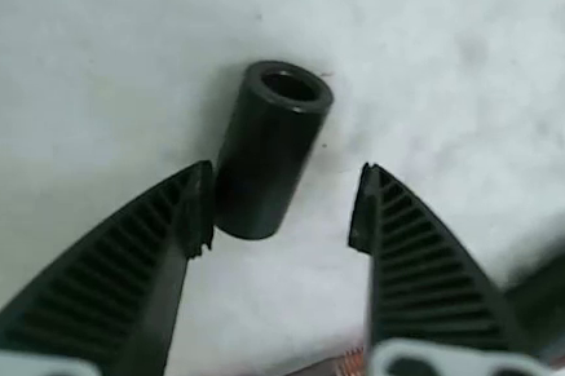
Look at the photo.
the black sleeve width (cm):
2
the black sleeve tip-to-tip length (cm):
4
